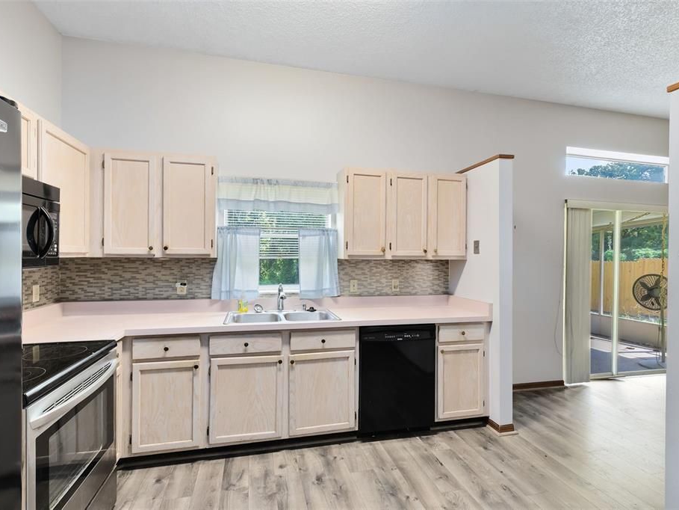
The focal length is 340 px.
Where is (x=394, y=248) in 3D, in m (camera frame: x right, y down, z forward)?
(0.49, -0.06, 3.07)

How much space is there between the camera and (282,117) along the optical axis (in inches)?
124

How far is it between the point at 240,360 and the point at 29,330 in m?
1.37

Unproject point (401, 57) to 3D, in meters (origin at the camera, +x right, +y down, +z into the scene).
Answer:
(0.54, -1.72, 2.97)

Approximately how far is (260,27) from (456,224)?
2.31 m

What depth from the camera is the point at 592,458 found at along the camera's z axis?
2.48 meters

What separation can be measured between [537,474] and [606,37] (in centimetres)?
327

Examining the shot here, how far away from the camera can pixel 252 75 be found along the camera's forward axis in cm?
307

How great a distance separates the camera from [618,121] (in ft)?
13.3

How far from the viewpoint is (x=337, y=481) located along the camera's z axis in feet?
7.11

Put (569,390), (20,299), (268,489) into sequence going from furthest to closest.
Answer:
(569,390)
(268,489)
(20,299)

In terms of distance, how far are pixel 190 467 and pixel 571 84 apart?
4.71 metres

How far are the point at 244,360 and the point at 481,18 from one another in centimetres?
298

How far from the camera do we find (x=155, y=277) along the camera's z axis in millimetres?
2850

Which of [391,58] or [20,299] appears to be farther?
[391,58]

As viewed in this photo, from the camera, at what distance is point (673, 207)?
1560mm

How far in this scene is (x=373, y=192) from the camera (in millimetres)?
3025

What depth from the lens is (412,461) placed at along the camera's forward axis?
7.88ft

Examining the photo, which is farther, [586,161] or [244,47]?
[586,161]

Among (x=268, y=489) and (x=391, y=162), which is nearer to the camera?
(x=268, y=489)

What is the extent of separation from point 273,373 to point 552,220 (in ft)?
11.1

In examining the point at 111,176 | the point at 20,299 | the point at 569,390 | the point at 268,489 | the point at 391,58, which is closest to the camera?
the point at 20,299

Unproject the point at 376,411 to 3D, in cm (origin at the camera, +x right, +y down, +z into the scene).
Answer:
(28, 121, 265)
